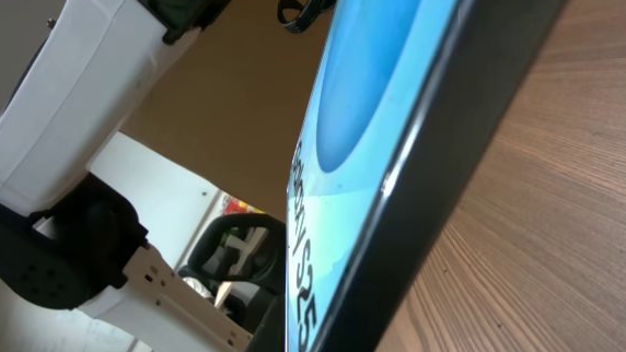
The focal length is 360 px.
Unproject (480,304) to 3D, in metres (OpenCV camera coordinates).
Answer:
(0.178, 0.136, 0.375)

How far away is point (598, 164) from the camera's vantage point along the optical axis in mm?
339

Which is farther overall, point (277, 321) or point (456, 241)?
point (456, 241)

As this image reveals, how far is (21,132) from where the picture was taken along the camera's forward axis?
0.225 metres

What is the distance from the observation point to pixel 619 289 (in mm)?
271

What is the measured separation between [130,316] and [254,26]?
0.623 m

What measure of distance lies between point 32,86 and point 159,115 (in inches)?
24.66

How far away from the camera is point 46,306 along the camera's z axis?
27.5 centimetres

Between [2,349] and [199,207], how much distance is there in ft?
6.878

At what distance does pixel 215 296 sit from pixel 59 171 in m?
2.211

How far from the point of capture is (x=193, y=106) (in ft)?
2.621

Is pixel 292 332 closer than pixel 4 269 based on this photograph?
Yes

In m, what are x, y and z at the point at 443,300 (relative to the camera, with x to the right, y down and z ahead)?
(0.157, 0.149, 0.425)

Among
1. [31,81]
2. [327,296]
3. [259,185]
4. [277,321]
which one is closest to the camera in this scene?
[327,296]

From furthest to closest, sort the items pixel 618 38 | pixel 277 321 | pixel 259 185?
pixel 259 185 > pixel 618 38 > pixel 277 321

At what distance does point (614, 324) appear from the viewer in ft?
0.862

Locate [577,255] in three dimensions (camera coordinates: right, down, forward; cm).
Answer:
(23.2, 7.0, 31.2)

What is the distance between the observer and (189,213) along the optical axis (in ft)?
8.399

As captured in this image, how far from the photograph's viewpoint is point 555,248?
13.10 inches

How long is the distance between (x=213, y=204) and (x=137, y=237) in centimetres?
232.7

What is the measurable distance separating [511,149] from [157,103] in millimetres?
707

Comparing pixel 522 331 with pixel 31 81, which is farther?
pixel 522 331

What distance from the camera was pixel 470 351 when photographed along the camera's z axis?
0.356m
